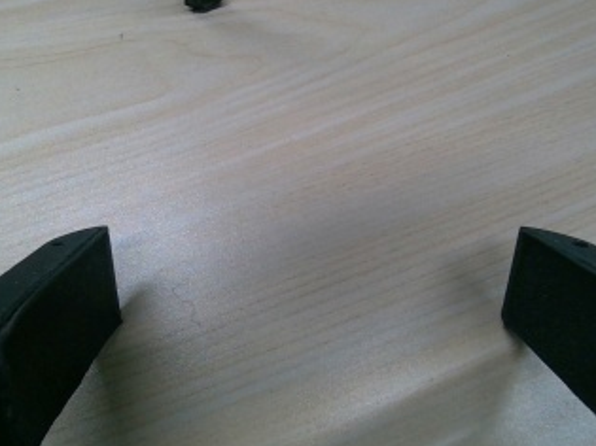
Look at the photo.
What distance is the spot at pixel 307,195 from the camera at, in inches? 4.1 in or so.
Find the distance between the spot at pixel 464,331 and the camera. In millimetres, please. The camera is 90 mm from the spot at pixel 464,331.
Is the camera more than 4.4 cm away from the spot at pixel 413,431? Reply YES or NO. YES
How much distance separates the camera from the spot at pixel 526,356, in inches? 3.4 in or so.
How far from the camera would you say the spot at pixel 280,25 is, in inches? Maybe 5.2 in.
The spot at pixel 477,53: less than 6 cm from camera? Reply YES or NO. NO
